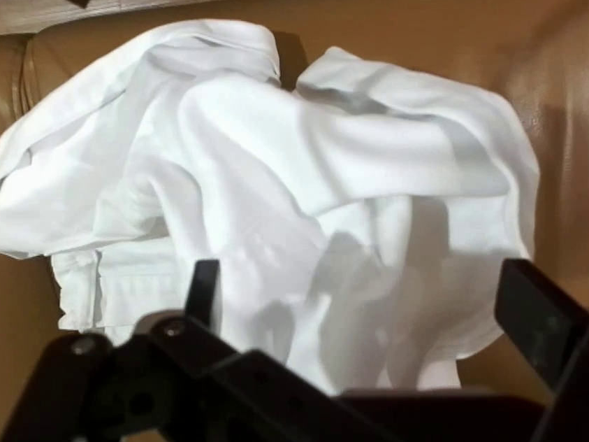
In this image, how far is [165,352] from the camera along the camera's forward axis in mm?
105

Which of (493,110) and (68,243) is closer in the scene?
(493,110)

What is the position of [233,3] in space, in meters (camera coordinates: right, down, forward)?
(-0.047, -0.164, 0.388)

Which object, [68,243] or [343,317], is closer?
[343,317]

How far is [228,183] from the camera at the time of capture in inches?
8.03

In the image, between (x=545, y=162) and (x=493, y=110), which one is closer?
(x=493, y=110)

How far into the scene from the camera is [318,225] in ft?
0.66

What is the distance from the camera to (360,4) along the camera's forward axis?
379 millimetres

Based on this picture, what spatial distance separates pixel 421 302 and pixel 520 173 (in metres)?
0.07

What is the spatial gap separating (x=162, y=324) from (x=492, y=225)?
14.0 cm

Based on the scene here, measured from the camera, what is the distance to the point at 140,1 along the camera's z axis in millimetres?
804

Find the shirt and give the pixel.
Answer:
[250, 172]

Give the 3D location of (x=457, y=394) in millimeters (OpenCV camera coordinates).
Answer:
(31, 33, 99)

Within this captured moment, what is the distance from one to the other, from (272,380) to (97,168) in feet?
0.89

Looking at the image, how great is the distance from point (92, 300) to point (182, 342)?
288mm

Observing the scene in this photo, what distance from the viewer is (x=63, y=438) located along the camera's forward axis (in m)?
0.08

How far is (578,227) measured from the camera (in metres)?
0.39

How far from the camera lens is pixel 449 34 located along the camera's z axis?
0.37 m
